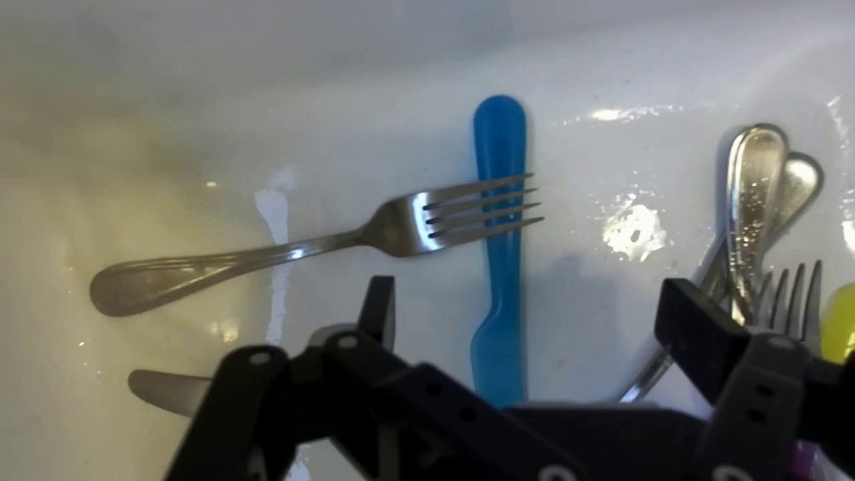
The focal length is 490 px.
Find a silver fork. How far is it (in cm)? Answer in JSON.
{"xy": [429, 221], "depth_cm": 22.0}
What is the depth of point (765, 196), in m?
0.206
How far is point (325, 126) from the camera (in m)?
0.224
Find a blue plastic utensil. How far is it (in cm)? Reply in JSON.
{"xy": [499, 115], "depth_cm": 21.4}
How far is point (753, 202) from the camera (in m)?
0.206
